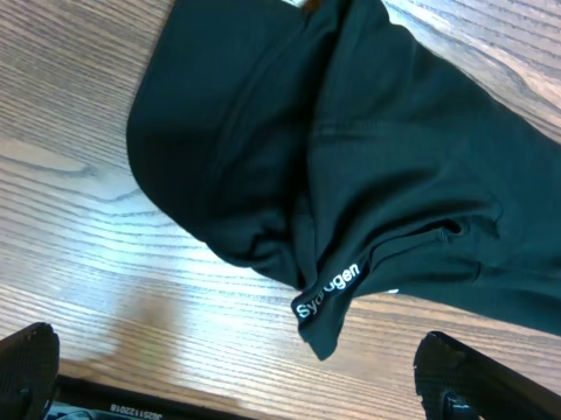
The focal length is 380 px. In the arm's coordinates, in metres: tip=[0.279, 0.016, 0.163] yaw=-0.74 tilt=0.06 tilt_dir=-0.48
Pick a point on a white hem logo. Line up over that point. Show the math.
White hem logo: pixel (306, 309)
Where the gripper would land: (225, 153)
Error right in the picture ≈ 0.052 m
Error up in the picture ≈ -0.091 m
Picture right, in the arm's axes = (cos(yaw), sin(yaw)) = (cos(-0.74), sin(-0.74)) = (0.738, -0.674)
Picture up, in the arm's axes = (-sin(yaw), cos(yaw)) = (0.674, 0.738)
Move = error right * picture right + error up * picture up = 0.052 * (0.738, -0.674) + (-0.091) * (0.674, 0.738) = (-0.023, -0.102) m
Target = tip + move = (0.279, 0.016) + (-0.023, -0.102) = (0.256, -0.086) m
Length of the move = sqrt((-0.023)^2 + (-0.102)^2) = 0.105 m
Lined up before the move (within 0.02 m)? 0.105 >= 0.02, so no
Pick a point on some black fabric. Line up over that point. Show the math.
Black fabric: pixel (327, 153)
Where the gripper would land: (225, 153)
Error right in the picture ≈ 0.058 m
Error up in the picture ≈ 0.009 m
Picture right, in the arm's axes = (cos(yaw), sin(yaw)) = (cos(-0.74), sin(-0.74)) = (0.738, -0.674)
Picture up, in the arm's axes = (-sin(yaw), cos(yaw)) = (0.674, 0.738)
Move = error right * picture right + error up * picture up = 0.058 * (0.738, -0.674) + 0.009 * (0.674, 0.738) = (0.049, -0.032) m
Target = tip + move = (0.279, 0.016) + (0.049, -0.032) = (0.328, -0.016) m
Length of the move = sqrt(0.049^2 + (-0.032)^2) = 0.059 m
Lined up before the move (within 0.02 m)? 0.059 >= 0.02, so no
